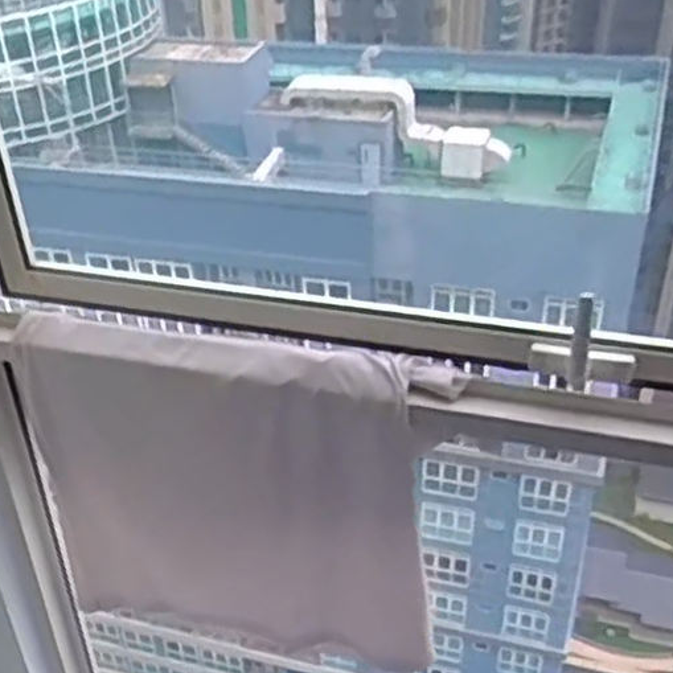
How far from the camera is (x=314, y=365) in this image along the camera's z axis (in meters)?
1.07

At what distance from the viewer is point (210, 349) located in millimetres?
1097

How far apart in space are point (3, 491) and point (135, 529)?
20.4cm

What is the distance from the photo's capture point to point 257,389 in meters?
1.10

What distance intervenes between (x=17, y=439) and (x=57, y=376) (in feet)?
0.61

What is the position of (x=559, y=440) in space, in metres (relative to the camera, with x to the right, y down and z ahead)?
(0.239, 0.116, 1.068)

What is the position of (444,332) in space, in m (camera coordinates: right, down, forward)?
(0.118, 0.000, 1.110)

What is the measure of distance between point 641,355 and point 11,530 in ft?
2.92

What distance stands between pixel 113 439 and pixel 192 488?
0.392 feet

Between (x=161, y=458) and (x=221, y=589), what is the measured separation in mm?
225

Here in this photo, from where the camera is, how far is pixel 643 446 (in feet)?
3.38

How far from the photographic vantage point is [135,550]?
1.31 metres

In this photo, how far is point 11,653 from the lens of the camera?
1447mm

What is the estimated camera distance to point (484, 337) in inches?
42.55

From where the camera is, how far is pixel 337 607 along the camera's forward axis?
125.5 cm

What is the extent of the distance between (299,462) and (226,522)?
0.550 feet

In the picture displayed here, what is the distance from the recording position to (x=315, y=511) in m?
1.19

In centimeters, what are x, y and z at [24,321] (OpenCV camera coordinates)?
(-38.3, -1.6, 117.8)
